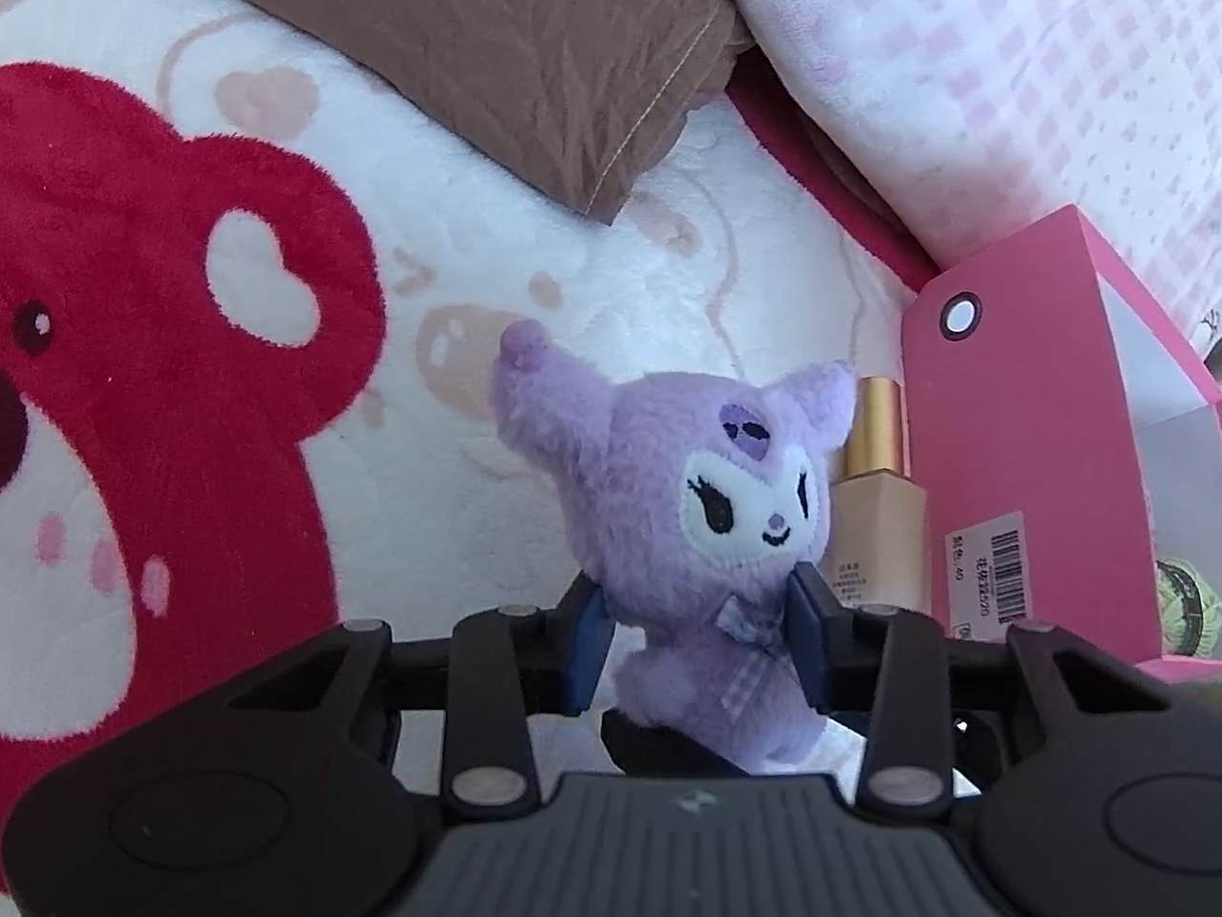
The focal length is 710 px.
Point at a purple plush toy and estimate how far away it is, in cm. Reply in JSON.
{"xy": [693, 482], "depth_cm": 13.9}
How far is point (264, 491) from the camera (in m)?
0.151
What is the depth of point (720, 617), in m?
0.135
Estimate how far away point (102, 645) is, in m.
0.111
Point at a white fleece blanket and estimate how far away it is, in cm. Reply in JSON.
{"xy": [1020, 23], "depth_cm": 23.9}
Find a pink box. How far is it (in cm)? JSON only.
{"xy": [1068, 426], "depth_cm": 25.4}
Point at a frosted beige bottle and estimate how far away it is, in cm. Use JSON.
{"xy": [878, 538], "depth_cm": 25.5}
